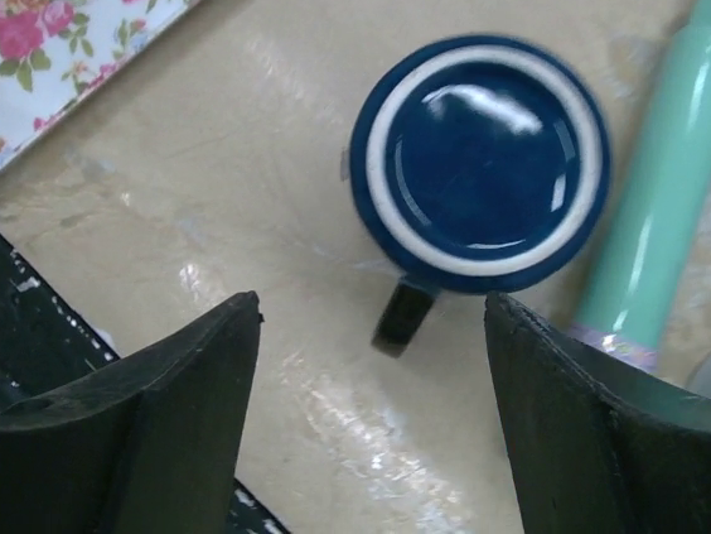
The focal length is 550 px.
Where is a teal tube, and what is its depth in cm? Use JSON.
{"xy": [625, 306], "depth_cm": 21.1}
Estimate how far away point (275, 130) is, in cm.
25.8
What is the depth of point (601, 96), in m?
0.247
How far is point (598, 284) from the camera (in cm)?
22.0
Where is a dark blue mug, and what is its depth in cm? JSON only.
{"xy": [480, 143], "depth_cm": 16.9}
